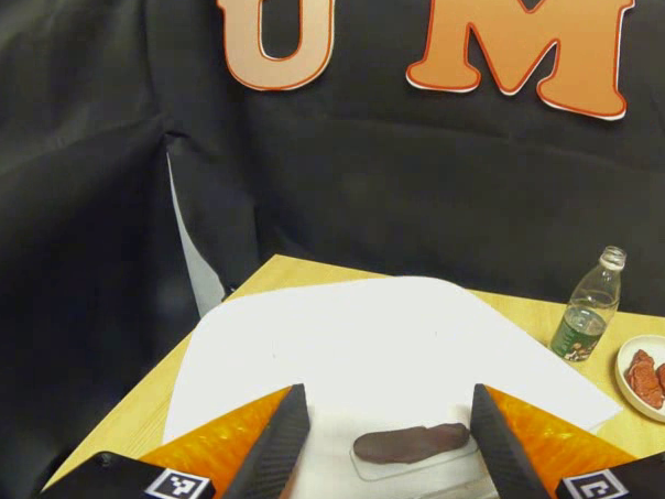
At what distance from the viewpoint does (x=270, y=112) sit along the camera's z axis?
700mm

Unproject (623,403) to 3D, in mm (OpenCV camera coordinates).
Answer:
(394, 247, 316)

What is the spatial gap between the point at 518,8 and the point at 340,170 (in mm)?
484

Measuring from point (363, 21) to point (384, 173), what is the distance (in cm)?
33.2

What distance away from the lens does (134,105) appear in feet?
2.413

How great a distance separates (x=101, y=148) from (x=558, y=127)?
94.6 cm

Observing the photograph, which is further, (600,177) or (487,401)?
(600,177)

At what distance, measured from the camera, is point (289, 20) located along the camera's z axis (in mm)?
555

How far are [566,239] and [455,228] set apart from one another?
0.217 m

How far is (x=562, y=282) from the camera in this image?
0.586 metres

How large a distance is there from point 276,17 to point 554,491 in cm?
81.1

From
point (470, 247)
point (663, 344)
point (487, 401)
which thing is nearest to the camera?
point (487, 401)

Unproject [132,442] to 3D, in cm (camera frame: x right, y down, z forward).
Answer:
(-26.5, 26.7, 32.7)

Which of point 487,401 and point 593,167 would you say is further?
point 593,167

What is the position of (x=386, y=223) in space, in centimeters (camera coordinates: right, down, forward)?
(10.9, -6.1, 70.2)

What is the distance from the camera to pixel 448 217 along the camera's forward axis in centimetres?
63.1

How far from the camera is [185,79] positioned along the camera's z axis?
2.485 ft

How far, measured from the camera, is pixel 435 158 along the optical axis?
58.1 cm

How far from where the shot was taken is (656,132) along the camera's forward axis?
0.367m

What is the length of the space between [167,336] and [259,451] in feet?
3.565

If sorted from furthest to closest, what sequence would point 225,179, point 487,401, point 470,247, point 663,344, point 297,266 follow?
point 225,179 > point 297,266 > point 470,247 > point 663,344 > point 487,401

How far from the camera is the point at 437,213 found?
637mm

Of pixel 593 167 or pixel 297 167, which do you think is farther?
pixel 297 167
